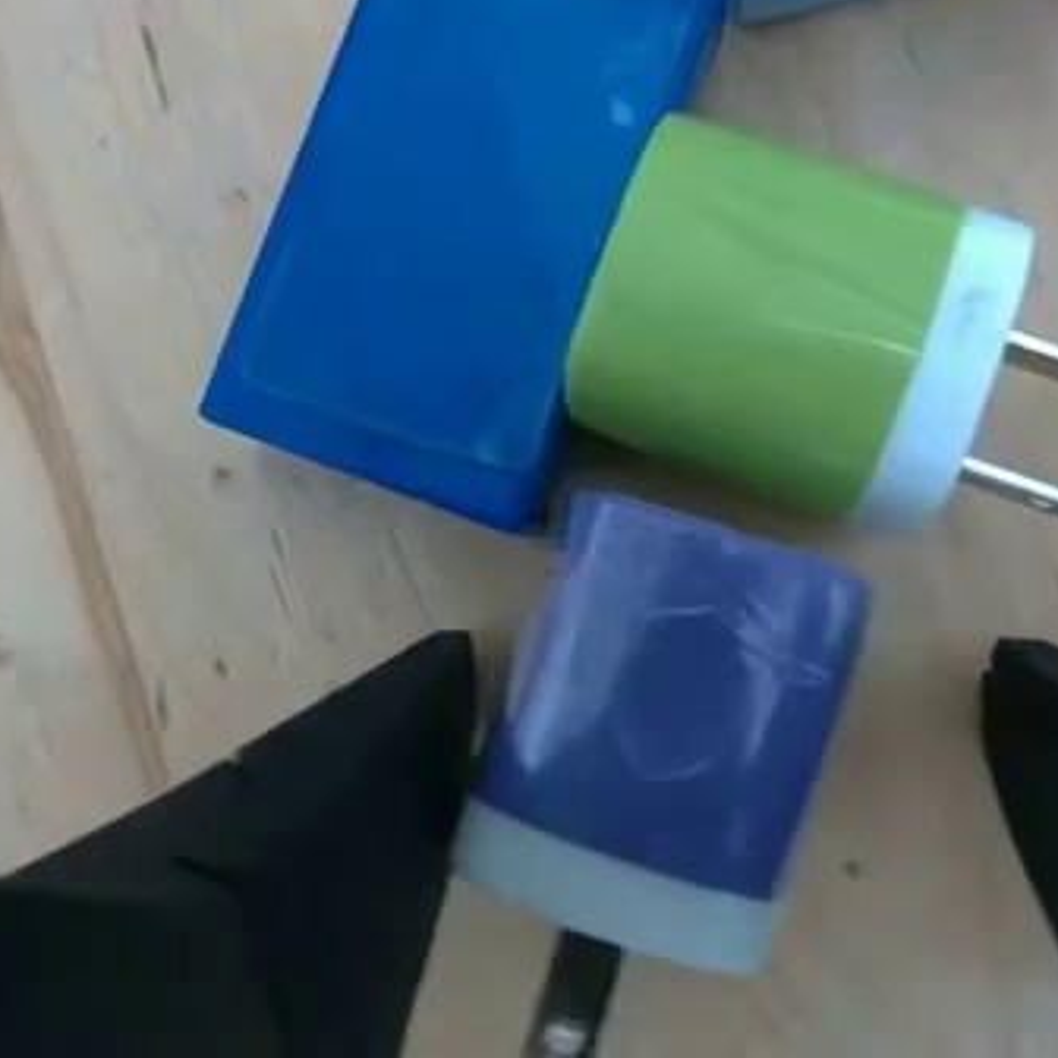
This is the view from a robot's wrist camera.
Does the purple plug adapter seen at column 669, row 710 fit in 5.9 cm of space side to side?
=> yes
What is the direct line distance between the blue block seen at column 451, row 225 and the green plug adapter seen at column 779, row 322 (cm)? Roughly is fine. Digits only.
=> 3
